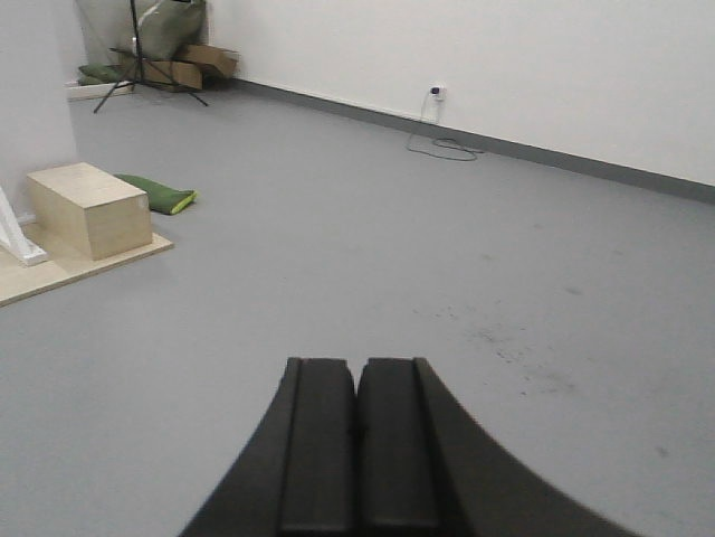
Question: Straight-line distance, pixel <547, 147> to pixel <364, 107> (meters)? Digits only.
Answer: 1.40

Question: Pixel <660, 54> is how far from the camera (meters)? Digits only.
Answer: 2.91

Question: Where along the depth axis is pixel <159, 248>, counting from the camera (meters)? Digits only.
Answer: 2.09

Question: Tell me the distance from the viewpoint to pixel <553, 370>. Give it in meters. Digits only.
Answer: 1.60

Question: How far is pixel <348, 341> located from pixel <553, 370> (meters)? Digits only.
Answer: 0.60

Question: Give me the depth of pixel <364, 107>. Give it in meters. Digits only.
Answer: 4.15

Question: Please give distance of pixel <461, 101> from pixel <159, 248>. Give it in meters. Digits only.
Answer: 2.35

